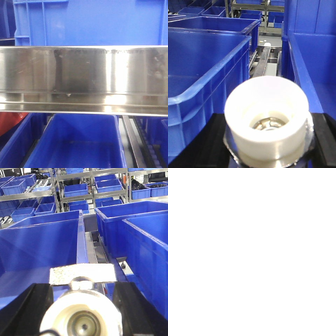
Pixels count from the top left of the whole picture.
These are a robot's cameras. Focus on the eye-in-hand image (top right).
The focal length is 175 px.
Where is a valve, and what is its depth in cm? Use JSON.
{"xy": [267, 115], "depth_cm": 10.2}
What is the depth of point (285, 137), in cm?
7.7
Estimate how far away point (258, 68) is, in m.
0.726
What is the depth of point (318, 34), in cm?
54.5
